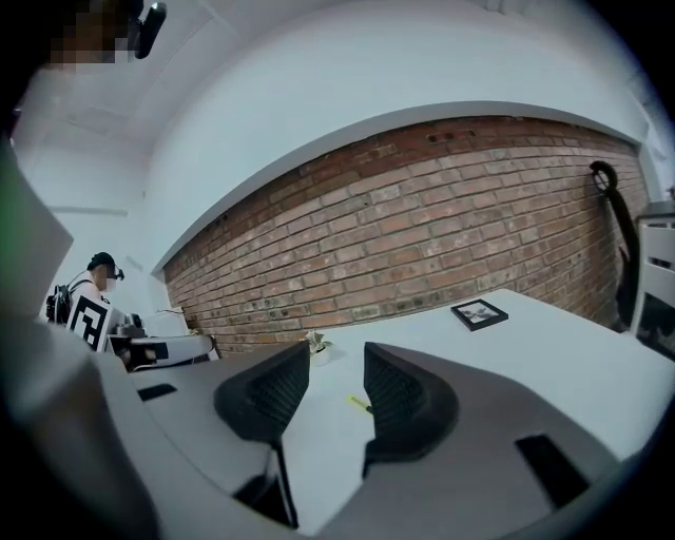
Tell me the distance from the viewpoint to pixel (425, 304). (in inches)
20.5
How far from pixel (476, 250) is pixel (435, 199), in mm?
233
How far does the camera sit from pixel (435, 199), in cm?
48.6
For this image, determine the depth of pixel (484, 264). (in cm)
44.9
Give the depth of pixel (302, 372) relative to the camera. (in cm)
8.8
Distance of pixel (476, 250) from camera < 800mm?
yes
